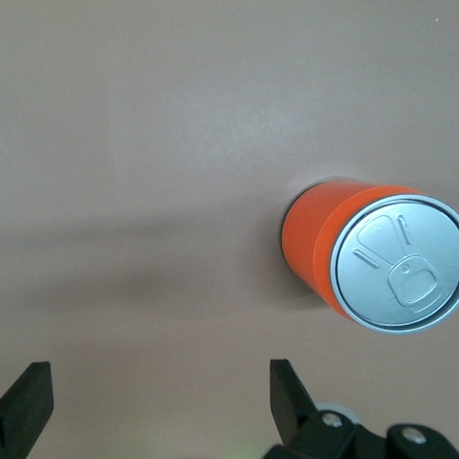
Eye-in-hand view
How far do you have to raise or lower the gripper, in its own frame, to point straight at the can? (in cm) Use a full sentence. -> In end-effector coordinates, the vertical delta from the gripper's pointing axis to the can is 0.7cm up.
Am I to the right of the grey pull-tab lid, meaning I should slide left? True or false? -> False
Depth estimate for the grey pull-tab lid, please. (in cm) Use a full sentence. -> From the lens, the grey pull-tab lid is about 42.1cm away.
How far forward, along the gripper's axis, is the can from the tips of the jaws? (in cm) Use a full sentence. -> The approach-axis offset between the TCP and the can is 25.7cm.
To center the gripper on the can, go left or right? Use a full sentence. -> Aligning the TCP with the can requires a shift to the right.
